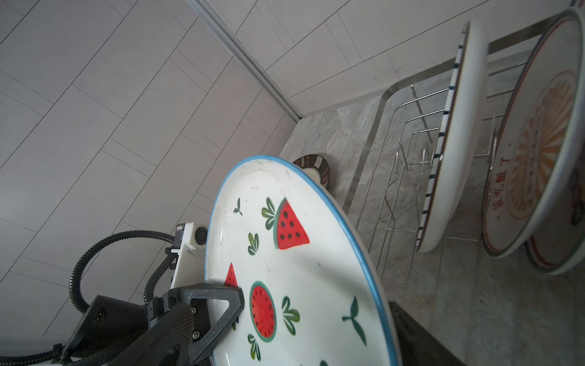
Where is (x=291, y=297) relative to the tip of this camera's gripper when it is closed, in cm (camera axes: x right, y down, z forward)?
(0.7, 1.1, 4.1)

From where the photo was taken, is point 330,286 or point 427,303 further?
point 427,303

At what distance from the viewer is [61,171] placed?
0.518 meters

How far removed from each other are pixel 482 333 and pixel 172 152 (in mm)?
739

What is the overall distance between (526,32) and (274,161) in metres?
0.302

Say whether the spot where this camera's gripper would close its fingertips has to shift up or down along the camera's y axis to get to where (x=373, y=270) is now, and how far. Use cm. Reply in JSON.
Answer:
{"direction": "up", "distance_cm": 2.4}

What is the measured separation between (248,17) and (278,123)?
0.319 m

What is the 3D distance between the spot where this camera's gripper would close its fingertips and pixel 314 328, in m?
0.035

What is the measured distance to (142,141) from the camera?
0.595 metres

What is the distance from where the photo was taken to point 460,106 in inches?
5.08

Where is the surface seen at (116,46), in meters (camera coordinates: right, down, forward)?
(-0.438, -0.375, 0.545)

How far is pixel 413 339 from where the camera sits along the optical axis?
0.069m

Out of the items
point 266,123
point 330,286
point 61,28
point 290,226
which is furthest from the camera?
point 266,123

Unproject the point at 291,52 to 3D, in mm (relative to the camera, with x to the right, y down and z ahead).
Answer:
(27, -395, 599)

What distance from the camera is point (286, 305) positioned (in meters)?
0.138

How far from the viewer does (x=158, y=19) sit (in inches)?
22.94

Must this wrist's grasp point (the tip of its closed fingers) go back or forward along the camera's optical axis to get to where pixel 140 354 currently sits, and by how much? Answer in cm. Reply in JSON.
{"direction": "back", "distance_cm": 3.1}

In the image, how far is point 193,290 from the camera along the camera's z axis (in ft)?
0.694

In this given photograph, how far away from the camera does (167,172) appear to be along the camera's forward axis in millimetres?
636

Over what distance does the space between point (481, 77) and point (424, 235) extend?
10.7 centimetres

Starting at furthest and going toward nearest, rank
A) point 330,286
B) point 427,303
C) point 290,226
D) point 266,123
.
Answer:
point 266,123
point 427,303
point 290,226
point 330,286

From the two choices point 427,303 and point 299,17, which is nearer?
point 427,303

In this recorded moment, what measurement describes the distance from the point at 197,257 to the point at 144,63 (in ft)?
1.964

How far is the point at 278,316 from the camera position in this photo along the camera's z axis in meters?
0.145

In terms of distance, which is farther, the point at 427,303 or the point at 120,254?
the point at 120,254

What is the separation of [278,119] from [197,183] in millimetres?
378

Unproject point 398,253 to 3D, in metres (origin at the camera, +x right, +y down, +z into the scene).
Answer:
(0.170, 0.078, 0.299)
